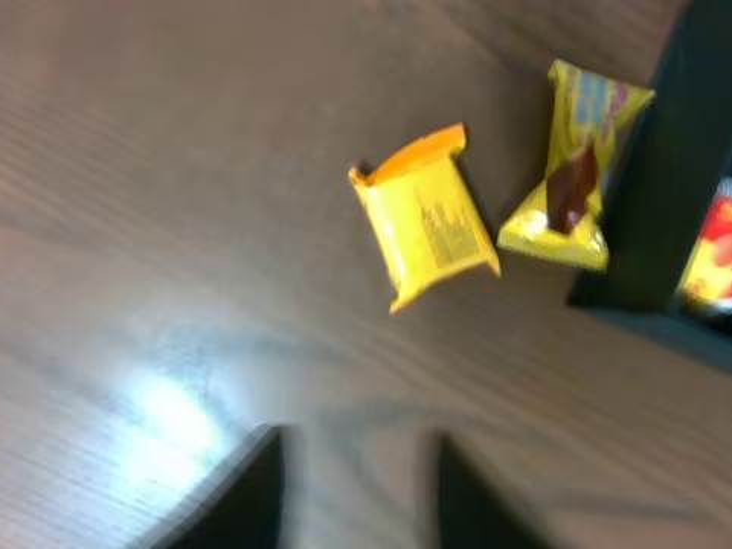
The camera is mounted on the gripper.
Tell me how far into the scene the spot at pixel (x=301, y=49) sits, measured from the camera. Tell me briefly.
Roughly 0.264 meters.

What depth would a depth sensor at the camera report for the spot at pixel (x=715, y=371)? Tell me briefly.
0.274 meters from the camera.

Tell me the distance from the viewpoint to the spot at pixel (x=99, y=426). Tell me briefly.
Approximately 0.252 meters.

Depth of the spot at pixel (x=543, y=345) from the viewer? Answer in a sentence.
The spot at pixel (x=543, y=345) sits about 0.268 meters away.

